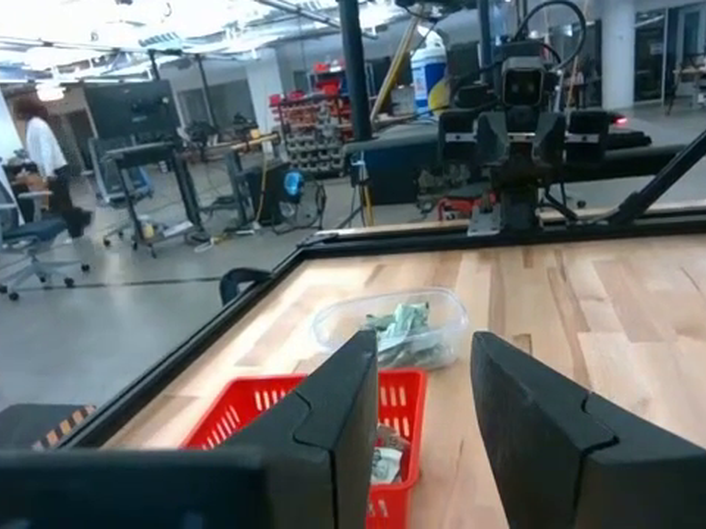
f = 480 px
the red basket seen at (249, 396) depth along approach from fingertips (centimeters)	19
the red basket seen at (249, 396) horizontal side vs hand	left
